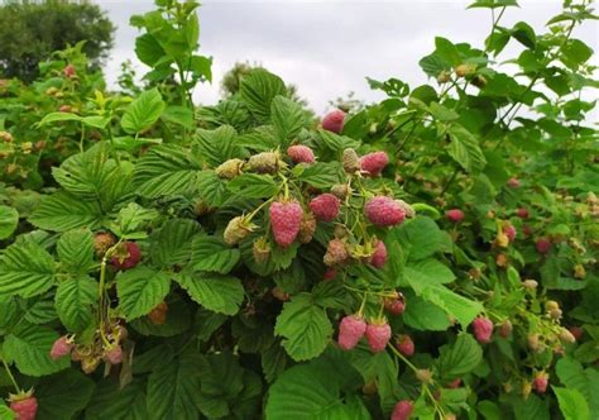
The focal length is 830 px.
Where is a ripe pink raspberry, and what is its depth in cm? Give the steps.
Position in the image: (286, 222)
Endpoints: (283, 247), (287, 201)
Size in pixels = sqrt((287 - 283)**2 + (247 - 201)**2) = 46 px
Real size ~ 2.8 cm
Depth = focal length * real size / size in pixels = 830 * 2.8 / 46 = 50.5 cm
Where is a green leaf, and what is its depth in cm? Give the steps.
Position in the image: (65, 213)
Endpoints: (29, 216), (101, 213)
Size in pixels = sqrt((101 - 29)**2 + (216 - 213)**2) = 72 px
Real size ~ 5.0 cm
Depth = focal length * real size / size in pixels = 830 * 5.0 / 72 = 57.6 cm
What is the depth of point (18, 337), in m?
0.557
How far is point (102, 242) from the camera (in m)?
0.558
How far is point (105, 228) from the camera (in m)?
0.581
